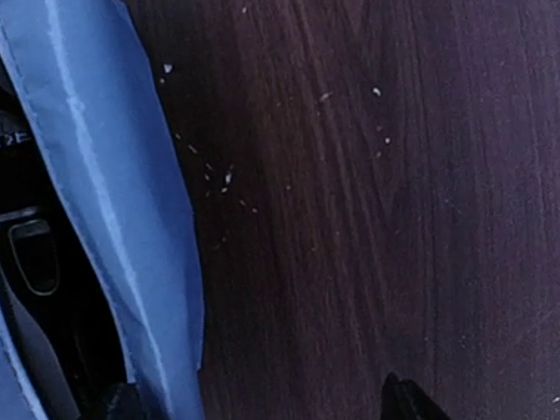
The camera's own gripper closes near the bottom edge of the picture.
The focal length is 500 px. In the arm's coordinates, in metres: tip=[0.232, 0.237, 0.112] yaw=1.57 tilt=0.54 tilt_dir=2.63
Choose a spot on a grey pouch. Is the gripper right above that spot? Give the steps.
Grey pouch: at (28, 203)
Spot straight below the gripper: (188, 292)
Error right in the image: about -0.044 m
Error up in the image: about 0.043 m
Image right, in the arm's axes = (cos(yaw), sin(yaw)) = (cos(1.57), sin(1.57)) = (0.001, 1.000)
Image up, in the arm's axes = (-sin(yaw), cos(yaw)) = (-1.000, 0.001)
Move = error right * image right + error up * image up = -0.044 * (0.001, 1.000) + 0.043 * (-1.000, 0.001) = (-0.043, -0.044) m
Target = tip + move = (0.232, 0.237) + (-0.043, -0.044) = (0.189, 0.193) m
Distance to move = sqrt((-0.043)^2 + (-0.044)^2) = 0.062 m
Lined up (within 0.02 m)? 0.062 >= 0.02, so no
